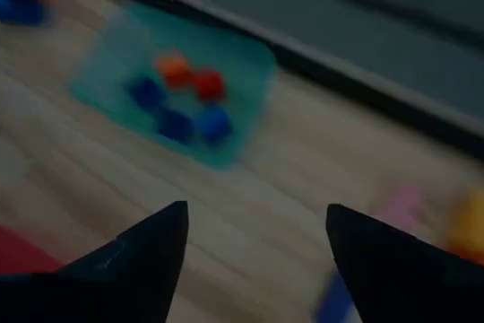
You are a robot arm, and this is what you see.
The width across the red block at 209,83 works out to 3cm.
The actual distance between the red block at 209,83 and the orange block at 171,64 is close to 5cm.
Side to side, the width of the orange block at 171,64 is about 3cm.
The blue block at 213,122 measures 3cm across.
